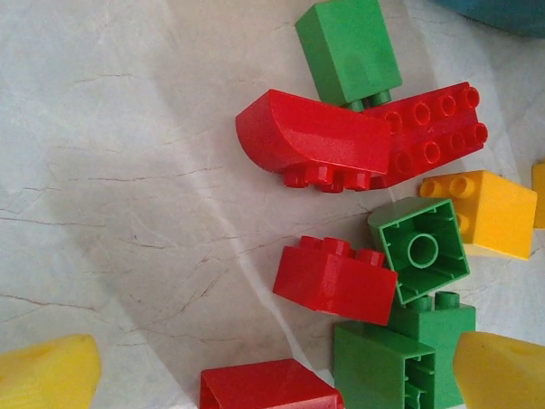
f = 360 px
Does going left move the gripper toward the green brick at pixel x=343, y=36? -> No.
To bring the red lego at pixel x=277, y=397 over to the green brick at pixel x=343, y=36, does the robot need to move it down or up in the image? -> Up.
